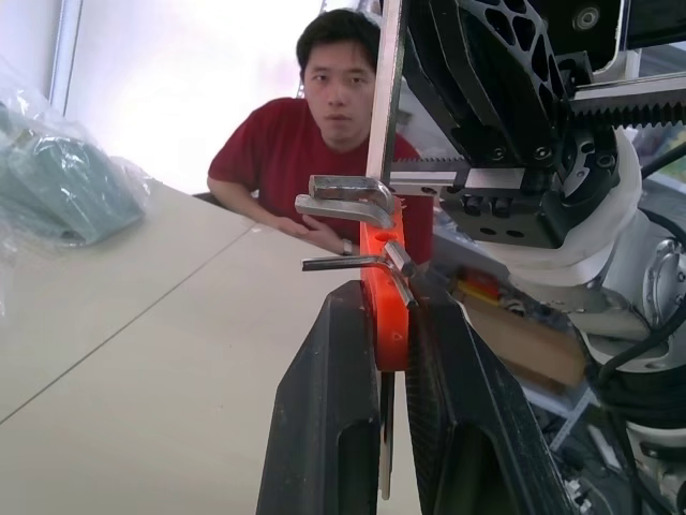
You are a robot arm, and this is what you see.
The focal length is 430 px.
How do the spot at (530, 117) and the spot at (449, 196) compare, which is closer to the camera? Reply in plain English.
The spot at (530, 117) is nearer.
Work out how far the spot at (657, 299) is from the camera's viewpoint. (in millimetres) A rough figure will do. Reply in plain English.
199 mm or so.
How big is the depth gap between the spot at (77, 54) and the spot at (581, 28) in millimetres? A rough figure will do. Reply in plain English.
792 mm farther.
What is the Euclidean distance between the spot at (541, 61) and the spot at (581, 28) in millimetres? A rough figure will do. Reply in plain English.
It's about 40 mm.
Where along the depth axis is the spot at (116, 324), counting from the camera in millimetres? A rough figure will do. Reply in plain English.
Its depth is about 352 mm.
